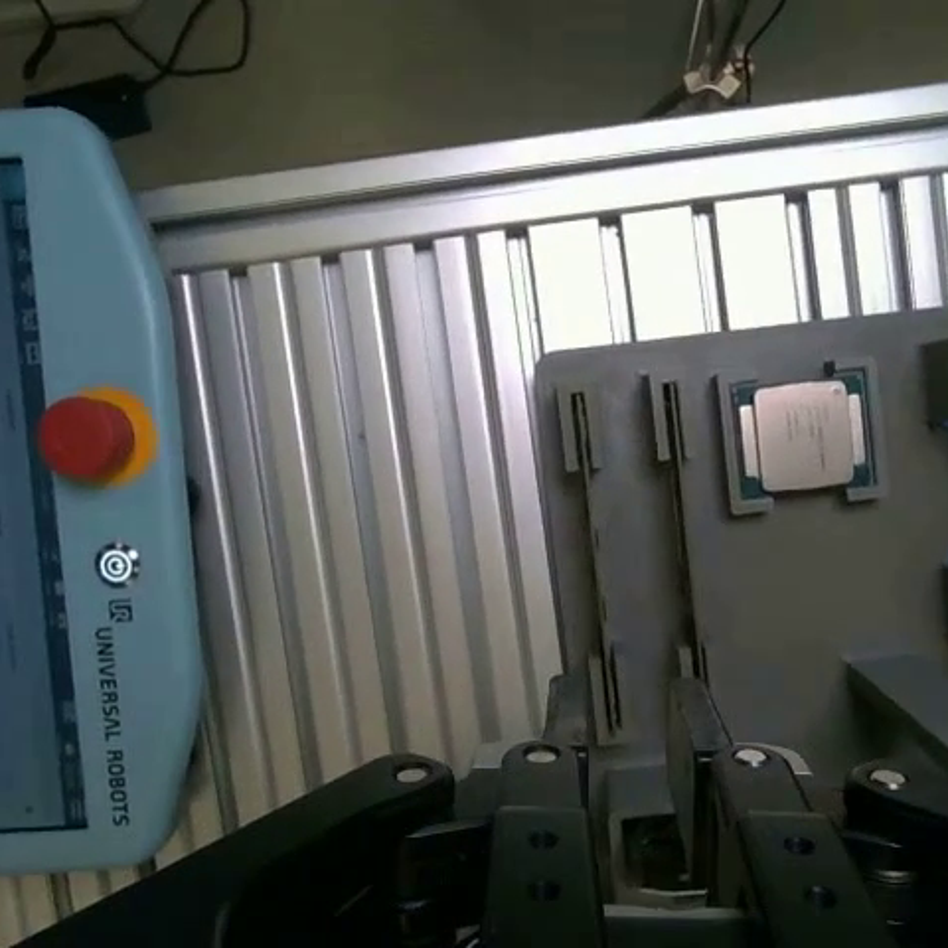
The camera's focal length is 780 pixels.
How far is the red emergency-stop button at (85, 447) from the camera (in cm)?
28.2
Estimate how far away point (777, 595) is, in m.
0.33
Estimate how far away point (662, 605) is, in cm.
32.9
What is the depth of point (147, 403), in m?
0.29
